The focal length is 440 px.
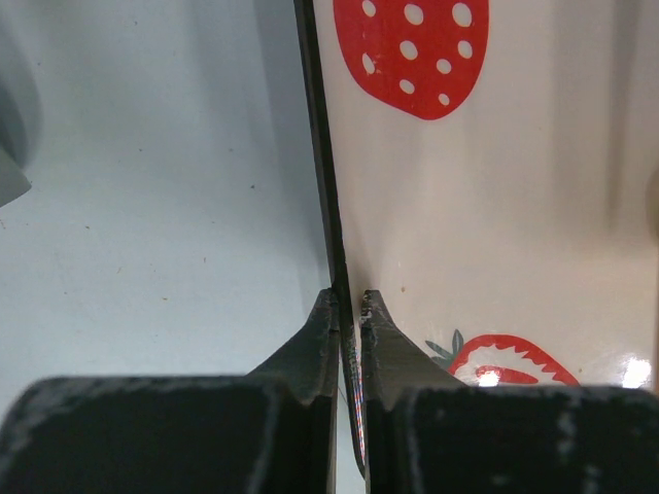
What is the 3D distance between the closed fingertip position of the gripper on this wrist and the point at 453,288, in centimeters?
3.7

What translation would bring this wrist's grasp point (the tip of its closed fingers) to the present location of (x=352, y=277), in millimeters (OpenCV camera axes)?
(0, -9, 5)

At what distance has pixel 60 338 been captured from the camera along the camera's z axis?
0.174 meters

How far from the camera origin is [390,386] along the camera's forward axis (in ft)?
0.241

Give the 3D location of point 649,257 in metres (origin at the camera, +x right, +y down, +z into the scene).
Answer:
(0.115, 0.004, 0.151)

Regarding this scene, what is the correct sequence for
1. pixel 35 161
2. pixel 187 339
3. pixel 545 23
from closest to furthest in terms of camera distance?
1. pixel 545 23
2. pixel 35 161
3. pixel 187 339

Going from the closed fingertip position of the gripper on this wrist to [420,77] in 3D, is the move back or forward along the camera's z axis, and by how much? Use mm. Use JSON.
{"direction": "back", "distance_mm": 21}

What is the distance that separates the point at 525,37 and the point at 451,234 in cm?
6.3

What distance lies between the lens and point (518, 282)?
15.4cm

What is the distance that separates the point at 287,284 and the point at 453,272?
5.9 cm

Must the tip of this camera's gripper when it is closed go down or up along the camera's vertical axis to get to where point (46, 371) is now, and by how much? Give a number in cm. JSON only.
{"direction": "down", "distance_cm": 3.0}

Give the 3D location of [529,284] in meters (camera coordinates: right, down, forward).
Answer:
(0.072, 0.014, 0.155)

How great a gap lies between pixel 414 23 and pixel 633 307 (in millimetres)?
130

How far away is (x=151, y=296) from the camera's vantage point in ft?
0.543

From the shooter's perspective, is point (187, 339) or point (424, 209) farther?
point (187, 339)

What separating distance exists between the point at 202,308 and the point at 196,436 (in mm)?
139

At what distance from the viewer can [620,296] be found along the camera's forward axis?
0.513ft

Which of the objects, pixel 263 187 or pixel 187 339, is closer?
pixel 263 187

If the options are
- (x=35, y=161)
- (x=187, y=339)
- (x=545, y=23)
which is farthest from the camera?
(x=187, y=339)

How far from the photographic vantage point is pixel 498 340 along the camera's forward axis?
164 millimetres

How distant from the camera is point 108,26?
0.131 m

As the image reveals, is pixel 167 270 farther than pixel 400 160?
Yes

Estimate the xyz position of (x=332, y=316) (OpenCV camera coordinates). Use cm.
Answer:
(0.1, 1.8, 11.8)

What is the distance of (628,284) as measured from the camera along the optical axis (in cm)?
15.5

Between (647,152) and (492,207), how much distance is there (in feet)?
0.172

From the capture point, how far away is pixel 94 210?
15.3cm
